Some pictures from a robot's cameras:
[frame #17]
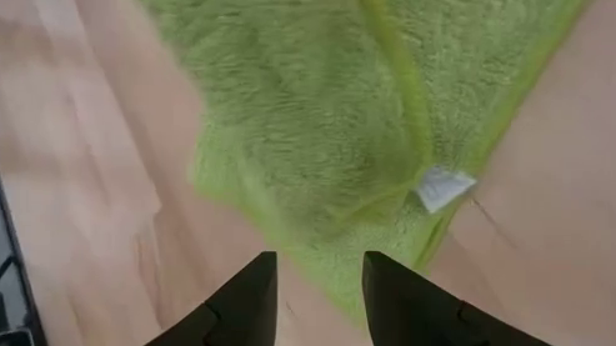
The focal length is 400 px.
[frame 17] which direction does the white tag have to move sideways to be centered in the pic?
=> Left.
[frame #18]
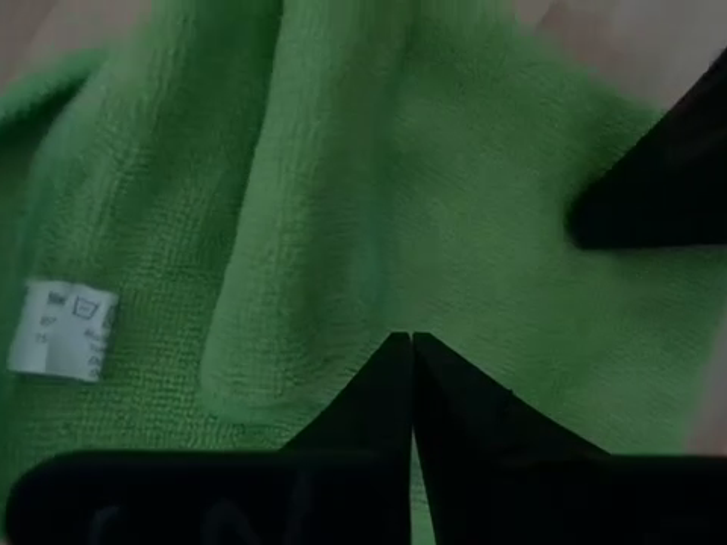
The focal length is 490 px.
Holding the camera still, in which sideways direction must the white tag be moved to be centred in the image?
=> Right.
